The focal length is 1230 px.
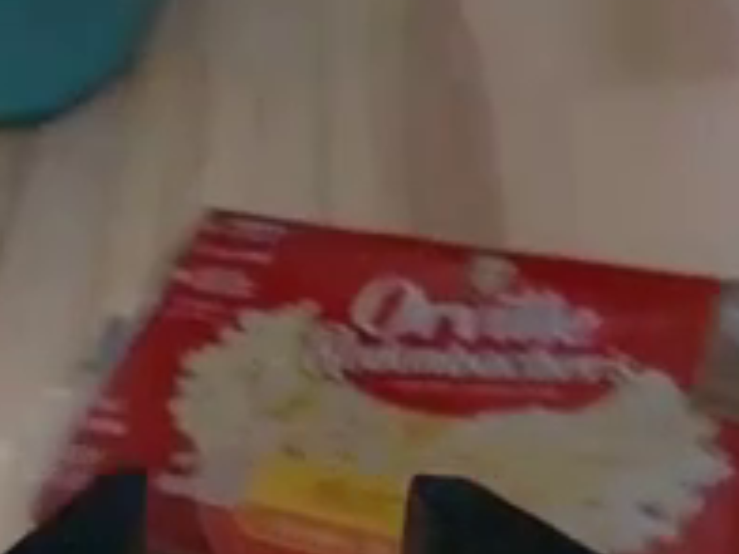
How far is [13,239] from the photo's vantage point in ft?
1.146

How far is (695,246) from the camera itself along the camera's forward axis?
30.9cm

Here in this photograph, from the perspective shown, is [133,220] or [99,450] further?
[133,220]

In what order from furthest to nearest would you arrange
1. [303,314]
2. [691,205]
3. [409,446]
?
[691,205]
[303,314]
[409,446]

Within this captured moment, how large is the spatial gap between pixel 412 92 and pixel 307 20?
0.174ft

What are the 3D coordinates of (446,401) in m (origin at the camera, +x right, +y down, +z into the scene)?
(0.016, 0.027, 0.269)

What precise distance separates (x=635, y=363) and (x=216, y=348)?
0.308 feet

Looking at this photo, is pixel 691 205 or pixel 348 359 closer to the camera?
pixel 348 359

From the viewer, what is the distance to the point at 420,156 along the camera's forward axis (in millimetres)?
346

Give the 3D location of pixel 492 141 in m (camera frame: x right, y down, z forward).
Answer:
(0.032, -0.037, 0.346)

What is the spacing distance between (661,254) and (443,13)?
119mm

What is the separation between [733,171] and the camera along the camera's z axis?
0.324m

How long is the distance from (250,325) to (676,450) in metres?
0.099

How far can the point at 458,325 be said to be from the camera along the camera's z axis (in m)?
0.283

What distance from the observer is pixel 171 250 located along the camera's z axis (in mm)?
336

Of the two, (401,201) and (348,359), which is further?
(401,201)

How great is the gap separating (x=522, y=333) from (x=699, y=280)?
40 millimetres

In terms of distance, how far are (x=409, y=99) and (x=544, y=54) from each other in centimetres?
4.1

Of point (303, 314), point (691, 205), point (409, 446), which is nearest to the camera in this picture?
point (409, 446)

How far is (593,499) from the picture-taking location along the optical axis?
24.9 centimetres

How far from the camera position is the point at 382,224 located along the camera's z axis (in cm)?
33.1

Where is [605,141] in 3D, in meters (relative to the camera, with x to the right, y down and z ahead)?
(0.061, -0.036, 0.339)

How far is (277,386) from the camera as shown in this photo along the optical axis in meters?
0.279
